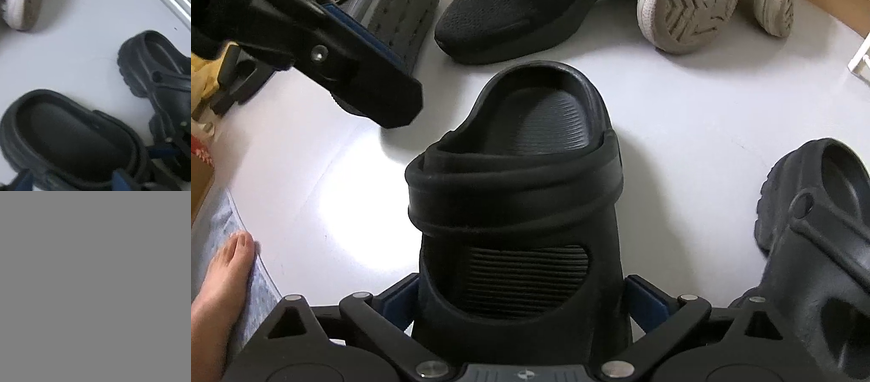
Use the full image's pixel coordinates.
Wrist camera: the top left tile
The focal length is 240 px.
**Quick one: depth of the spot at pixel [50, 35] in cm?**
34.6 cm

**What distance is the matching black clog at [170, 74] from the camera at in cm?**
30.1 cm

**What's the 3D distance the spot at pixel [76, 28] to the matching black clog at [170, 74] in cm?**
16.8 cm

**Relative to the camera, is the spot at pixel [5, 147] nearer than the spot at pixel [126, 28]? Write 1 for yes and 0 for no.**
1

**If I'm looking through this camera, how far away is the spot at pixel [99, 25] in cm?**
40.1 cm

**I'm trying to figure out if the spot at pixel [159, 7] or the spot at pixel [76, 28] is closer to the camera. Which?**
the spot at pixel [76, 28]

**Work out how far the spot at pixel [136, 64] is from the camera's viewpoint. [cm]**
33.7 cm

